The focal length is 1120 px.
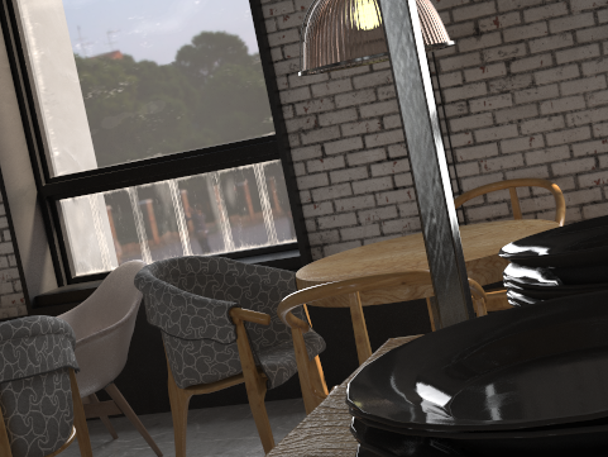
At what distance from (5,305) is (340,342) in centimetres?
189

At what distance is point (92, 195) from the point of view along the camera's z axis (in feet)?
20.0

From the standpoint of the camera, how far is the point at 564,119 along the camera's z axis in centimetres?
487

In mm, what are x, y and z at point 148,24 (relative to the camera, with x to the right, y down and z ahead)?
(-806, -1057, 5815)

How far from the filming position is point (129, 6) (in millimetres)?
5834

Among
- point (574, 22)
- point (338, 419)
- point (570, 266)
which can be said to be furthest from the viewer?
point (574, 22)

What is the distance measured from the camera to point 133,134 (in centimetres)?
595

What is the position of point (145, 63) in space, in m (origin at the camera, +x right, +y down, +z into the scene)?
(-0.82, -0.86, 5.86)

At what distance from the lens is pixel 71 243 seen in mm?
6190

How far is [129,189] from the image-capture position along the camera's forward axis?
6.01m

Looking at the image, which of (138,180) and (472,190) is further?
(138,180)

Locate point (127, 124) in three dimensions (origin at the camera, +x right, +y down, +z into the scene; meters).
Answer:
(-0.94, -0.55, 5.95)

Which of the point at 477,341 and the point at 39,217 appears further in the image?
the point at 39,217

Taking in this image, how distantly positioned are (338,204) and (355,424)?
4.57m

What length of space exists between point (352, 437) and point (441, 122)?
411 centimetres

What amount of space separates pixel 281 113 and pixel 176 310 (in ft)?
5.30

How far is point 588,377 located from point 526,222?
3386 millimetres

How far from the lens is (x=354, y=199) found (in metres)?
5.27

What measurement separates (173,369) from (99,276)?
213cm

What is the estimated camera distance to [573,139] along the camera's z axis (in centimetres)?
487

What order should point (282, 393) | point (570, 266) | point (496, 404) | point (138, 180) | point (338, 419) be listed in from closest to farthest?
1. point (496, 404)
2. point (570, 266)
3. point (338, 419)
4. point (282, 393)
5. point (138, 180)

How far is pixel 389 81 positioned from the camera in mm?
5117

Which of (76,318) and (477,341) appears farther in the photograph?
(76,318)
